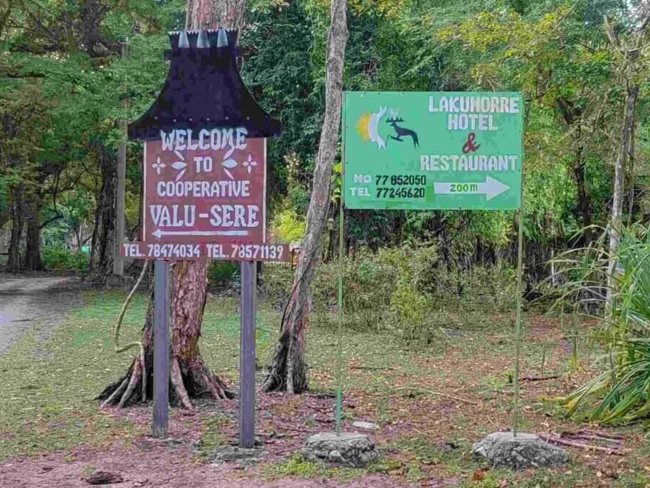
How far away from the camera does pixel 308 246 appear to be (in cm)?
825

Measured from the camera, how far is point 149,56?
2192 cm

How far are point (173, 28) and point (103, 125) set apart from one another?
12.2 feet

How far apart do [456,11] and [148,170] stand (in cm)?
1103

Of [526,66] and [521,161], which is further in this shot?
[526,66]

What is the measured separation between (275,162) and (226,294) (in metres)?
4.12

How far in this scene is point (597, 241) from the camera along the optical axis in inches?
283

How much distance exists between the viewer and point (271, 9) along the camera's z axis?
2129cm

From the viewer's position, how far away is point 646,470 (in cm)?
535

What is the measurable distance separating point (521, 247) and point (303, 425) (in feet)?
8.26

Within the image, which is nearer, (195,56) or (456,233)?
(195,56)

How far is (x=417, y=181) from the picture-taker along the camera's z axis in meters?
5.95

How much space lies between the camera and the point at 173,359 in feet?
25.5

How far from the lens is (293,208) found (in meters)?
21.8

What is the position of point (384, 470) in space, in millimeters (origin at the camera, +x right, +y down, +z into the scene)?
(399, 1512, 5509)

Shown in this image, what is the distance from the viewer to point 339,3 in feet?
26.7

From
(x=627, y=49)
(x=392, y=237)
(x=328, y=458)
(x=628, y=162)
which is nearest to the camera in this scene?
(x=328, y=458)

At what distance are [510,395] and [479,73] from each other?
23.0 ft

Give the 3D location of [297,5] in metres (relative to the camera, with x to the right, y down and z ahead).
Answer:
(-0.72, -6.19, 21.36)

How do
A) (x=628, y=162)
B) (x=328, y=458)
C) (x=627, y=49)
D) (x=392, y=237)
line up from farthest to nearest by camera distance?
(x=392, y=237)
(x=628, y=162)
(x=627, y=49)
(x=328, y=458)

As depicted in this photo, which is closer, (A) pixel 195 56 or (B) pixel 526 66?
(A) pixel 195 56

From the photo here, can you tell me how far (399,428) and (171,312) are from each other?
7.97 feet

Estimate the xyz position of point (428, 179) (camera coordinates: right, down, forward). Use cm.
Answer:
(75, -47, 594)
